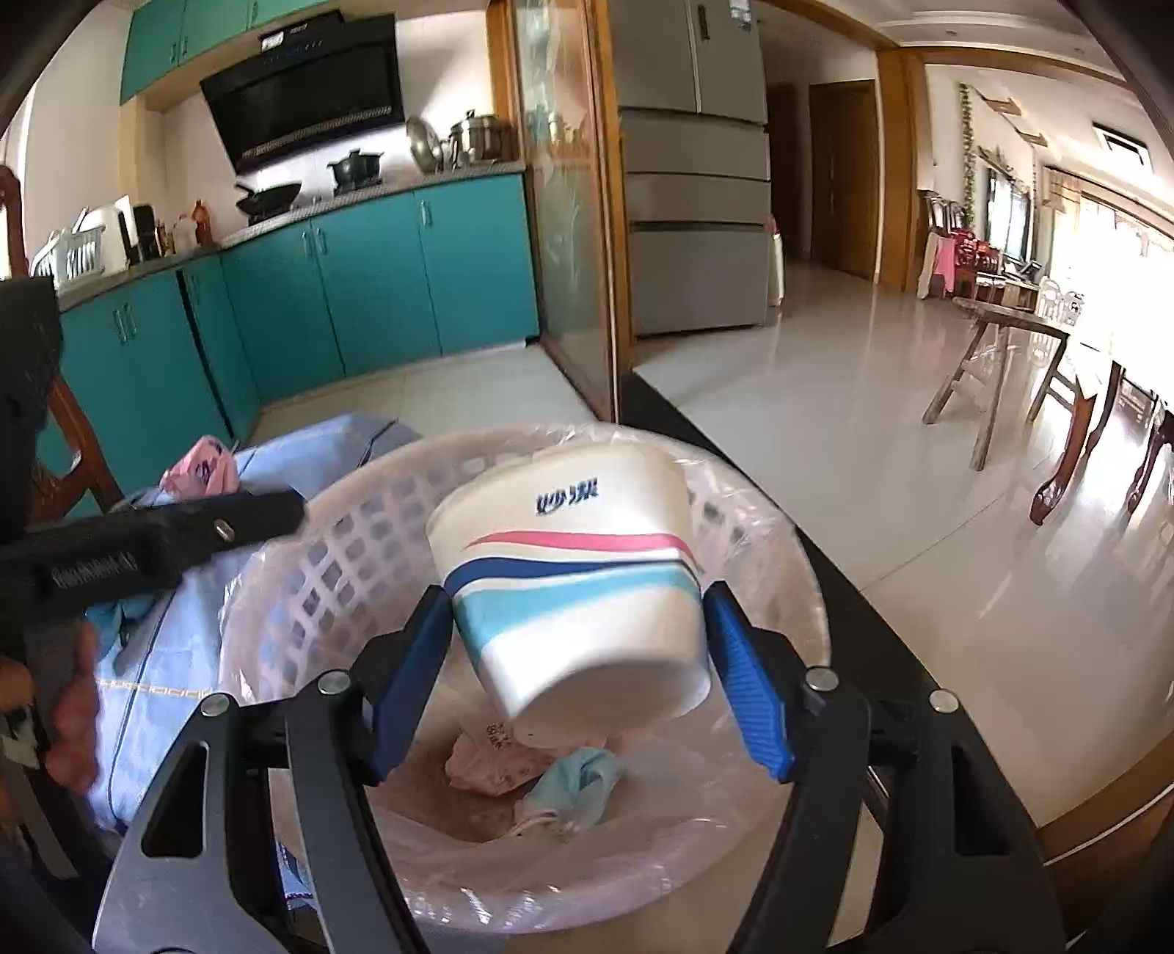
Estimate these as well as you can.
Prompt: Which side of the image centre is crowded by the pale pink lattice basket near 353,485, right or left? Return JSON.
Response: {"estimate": "left"}

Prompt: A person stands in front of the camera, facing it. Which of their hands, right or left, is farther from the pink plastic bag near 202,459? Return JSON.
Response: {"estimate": "left"}

